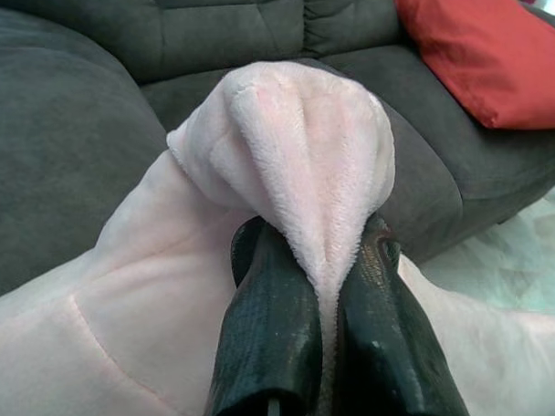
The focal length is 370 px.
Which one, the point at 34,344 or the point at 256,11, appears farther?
the point at 256,11

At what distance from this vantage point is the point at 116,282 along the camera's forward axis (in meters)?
0.11

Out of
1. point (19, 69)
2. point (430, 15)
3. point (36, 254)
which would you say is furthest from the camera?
point (430, 15)

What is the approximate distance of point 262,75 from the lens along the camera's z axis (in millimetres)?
79

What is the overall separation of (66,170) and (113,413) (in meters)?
0.30

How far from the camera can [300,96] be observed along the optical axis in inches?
3.09

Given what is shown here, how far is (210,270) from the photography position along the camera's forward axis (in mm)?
114

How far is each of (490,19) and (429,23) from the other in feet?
0.45

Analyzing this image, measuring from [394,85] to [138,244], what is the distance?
83.7cm

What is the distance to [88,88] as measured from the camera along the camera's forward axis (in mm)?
472

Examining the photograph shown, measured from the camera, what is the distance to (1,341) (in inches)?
4.29

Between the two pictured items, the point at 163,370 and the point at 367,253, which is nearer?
the point at 367,253

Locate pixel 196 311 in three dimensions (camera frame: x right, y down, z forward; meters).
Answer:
(-0.024, 0.031, 0.110)

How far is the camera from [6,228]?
29.1 centimetres

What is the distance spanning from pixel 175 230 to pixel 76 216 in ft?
0.77

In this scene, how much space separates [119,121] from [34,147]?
10.6 cm

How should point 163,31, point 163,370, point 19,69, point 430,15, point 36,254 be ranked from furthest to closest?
point 430,15
point 163,31
point 19,69
point 36,254
point 163,370

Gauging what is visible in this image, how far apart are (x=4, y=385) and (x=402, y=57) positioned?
1019mm

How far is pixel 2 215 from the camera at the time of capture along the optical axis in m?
0.30

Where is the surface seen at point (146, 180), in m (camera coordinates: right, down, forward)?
(-0.044, -0.009, 0.126)

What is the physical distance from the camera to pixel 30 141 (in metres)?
0.36

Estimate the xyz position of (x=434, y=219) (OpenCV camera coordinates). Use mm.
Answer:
(287, 21, 668)

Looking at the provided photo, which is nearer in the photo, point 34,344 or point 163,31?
point 34,344
